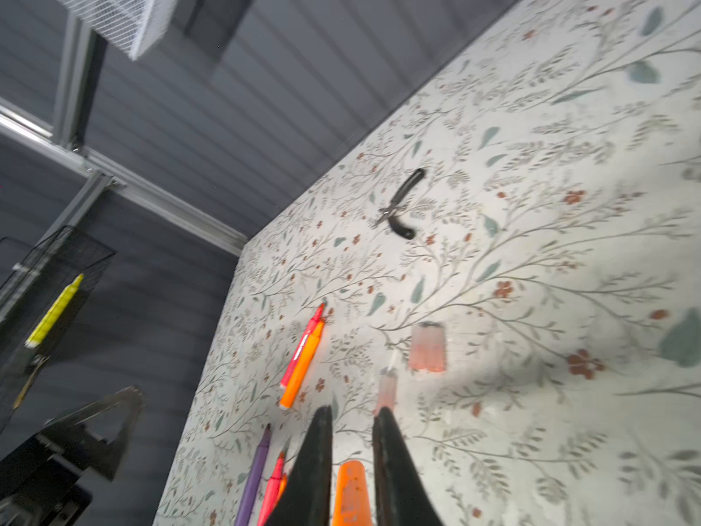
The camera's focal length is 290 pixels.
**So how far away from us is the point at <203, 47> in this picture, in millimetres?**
523 mm

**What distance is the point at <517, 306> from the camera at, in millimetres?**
236 mm

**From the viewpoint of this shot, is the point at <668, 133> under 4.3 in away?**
no

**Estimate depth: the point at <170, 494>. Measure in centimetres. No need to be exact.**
56 cm

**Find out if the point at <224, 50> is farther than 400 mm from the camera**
yes

